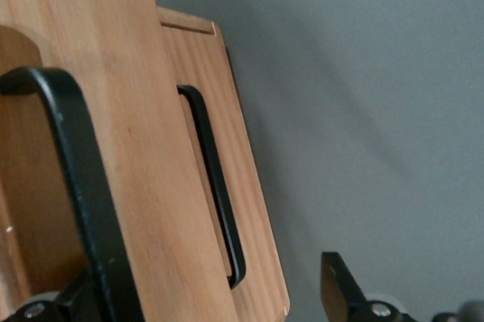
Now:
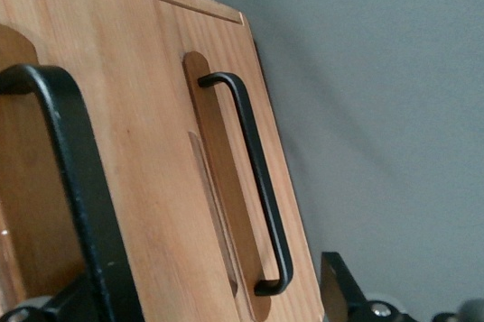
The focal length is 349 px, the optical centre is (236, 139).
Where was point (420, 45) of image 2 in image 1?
[377, 55]
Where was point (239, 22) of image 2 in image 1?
[211, 32]
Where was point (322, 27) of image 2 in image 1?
[289, 36]
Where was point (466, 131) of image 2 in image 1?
[419, 137]
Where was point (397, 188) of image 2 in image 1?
[358, 190]
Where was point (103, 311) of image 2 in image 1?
on the gripper
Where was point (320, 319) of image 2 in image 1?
[284, 313]
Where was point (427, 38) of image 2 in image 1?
[384, 48]
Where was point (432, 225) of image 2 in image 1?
[388, 225]
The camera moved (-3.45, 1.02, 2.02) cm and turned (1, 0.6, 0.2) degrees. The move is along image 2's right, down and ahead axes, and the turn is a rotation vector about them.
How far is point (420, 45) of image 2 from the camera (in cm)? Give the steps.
Same point in image 1: (377, 55)
Lens distortion: small
With the camera's turn undone = (377, 55) rotated by (-1, -0.6, -0.2) degrees = (372, 61)
Parallax in x = 372 − 420 = -48 px
Pixels from centre = 372 − 236 = 136 px
Depth = (focal length × move right − pixels from centre × move ahead) / parallax = (349 × (-3.45) − 136 × 2.02) / (-48) = (-1204.05 − 274.72) / (-48) = -1478.77 / (-48) = 30.8 cm
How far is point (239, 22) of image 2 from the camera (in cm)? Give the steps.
Same point in image 1: (211, 32)
Lens distortion: small
With the camera's turn undone = (211, 32) rotated by (-1, -0.6, -0.2) degrees = (207, 39)
Parallax in x = 207 − 239 = -32 px
Pixels from centre = 207 − 236 = -29 px
Depth = (focal length × move right − pixels from centre × move ahead) / parallax = (349 × (-3.45) − (-29) × 2.02) / (-32) = (-1204.05 − (-58.58)) / (-32) = -1145.47 / (-32) = 35.8 cm
